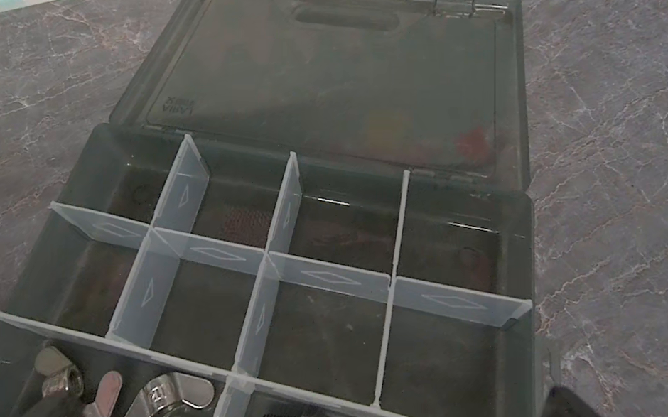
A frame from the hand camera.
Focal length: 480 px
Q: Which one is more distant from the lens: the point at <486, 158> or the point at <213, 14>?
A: the point at <213, 14>
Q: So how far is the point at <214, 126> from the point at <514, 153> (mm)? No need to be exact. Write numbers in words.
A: two hundred thirty-three millimetres
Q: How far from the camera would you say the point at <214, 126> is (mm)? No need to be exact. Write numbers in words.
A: three hundred eighty millimetres
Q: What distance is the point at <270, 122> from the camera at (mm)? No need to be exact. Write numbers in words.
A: three hundred eighty-two millimetres
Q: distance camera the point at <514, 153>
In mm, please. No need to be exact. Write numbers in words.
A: three hundred sixty millimetres
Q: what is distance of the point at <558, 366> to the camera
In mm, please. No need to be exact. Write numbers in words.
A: three hundred three millimetres
